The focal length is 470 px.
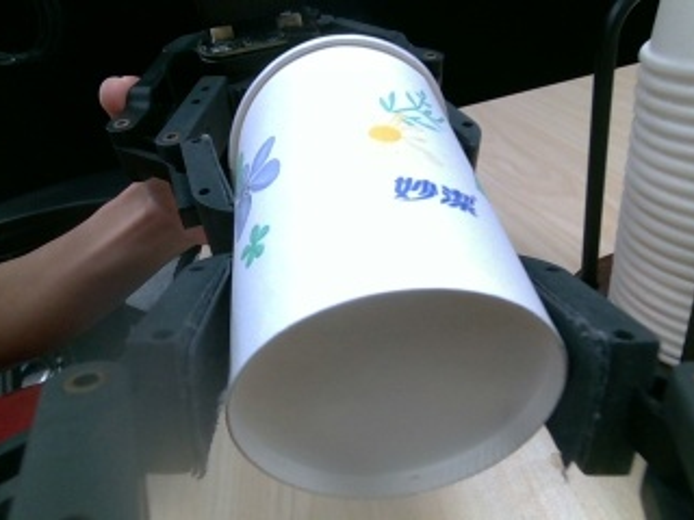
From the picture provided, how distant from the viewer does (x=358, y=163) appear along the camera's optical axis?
0.274 feet

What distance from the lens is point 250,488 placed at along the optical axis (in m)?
0.172

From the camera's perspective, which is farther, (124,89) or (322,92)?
(124,89)

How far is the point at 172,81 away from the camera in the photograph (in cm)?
16.7

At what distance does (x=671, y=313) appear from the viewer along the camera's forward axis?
15.7cm

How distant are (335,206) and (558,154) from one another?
0.329 meters

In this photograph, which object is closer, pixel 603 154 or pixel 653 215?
pixel 653 215

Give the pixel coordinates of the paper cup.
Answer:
[378,269]

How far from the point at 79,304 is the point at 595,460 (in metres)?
0.296

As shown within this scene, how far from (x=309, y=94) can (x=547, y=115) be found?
391 millimetres

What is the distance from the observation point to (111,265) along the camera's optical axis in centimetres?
27.8

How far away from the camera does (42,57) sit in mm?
1074

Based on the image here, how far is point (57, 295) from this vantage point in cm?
28.0

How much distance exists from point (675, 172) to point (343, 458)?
0.128m

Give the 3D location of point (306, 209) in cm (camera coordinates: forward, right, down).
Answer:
(7.7, -0.7, -0.8)

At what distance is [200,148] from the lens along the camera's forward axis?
0.129 meters

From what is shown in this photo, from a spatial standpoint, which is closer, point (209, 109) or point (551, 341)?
point (551, 341)

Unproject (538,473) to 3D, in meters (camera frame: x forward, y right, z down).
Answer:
(0.156, 0.063, 0.070)
